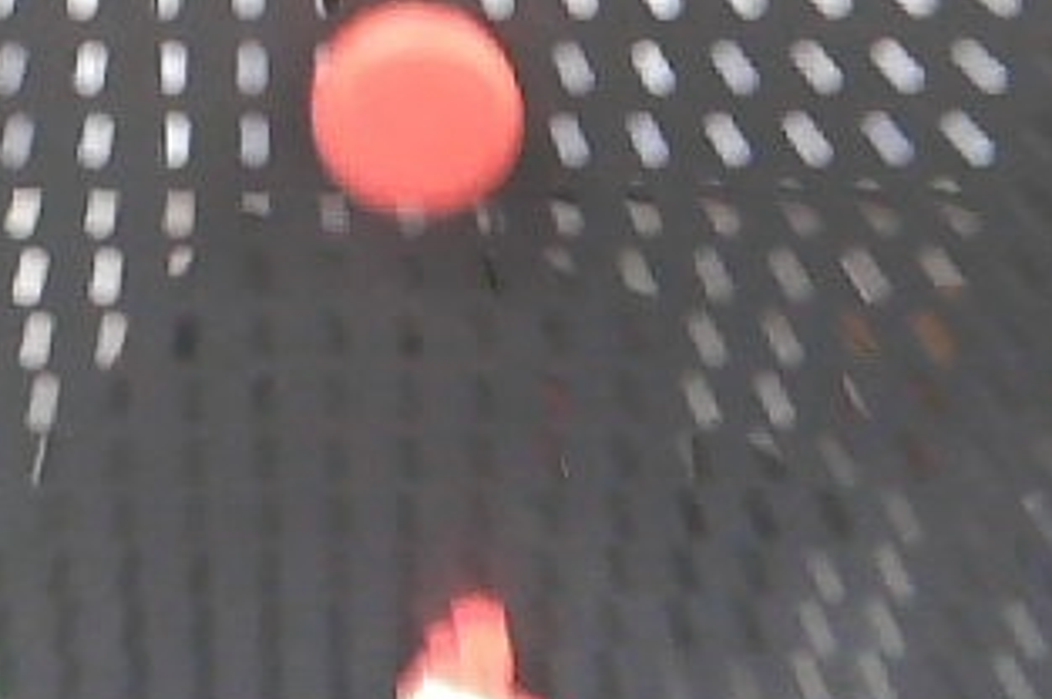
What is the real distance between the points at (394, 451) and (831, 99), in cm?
12.2
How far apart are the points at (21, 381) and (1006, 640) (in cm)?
23.8
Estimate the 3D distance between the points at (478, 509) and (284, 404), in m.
0.052
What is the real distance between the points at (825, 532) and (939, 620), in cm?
4.0
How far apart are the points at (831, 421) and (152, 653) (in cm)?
16.7
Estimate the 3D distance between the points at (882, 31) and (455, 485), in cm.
13.6
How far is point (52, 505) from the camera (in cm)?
37.2
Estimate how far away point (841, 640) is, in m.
0.392
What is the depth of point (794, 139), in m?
0.330
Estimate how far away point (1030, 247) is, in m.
0.346
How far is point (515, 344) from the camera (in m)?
0.353
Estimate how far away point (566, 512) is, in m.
0.374
